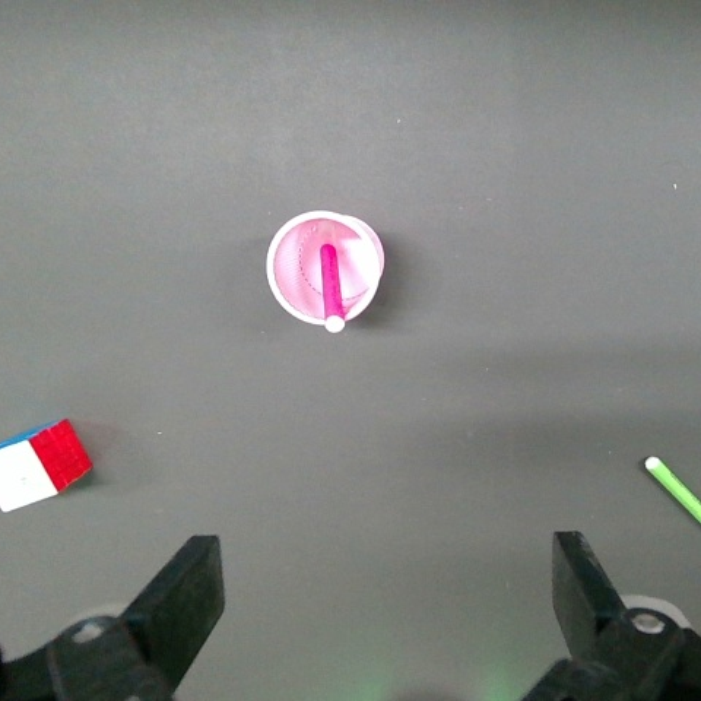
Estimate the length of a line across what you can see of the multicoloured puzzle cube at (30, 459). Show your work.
Actual size ≈ 6.7 cm
Edges: (17, 435), (50, 496)
Size in the image = √((50 - 17)² + (496 - 435)²) = 69 px
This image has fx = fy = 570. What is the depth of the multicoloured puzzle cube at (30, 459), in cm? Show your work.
Depth = focal length × actual size / size in the image = 570 × 6.7 / 69 = 55.3 cm
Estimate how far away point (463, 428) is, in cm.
58.7
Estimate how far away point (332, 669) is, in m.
0.665
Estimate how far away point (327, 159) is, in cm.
52.2
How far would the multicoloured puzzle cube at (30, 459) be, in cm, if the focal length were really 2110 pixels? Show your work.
Depth = focal length × actual size / size in the image = 2110 × 6.7 / 69 = 204.9 cm
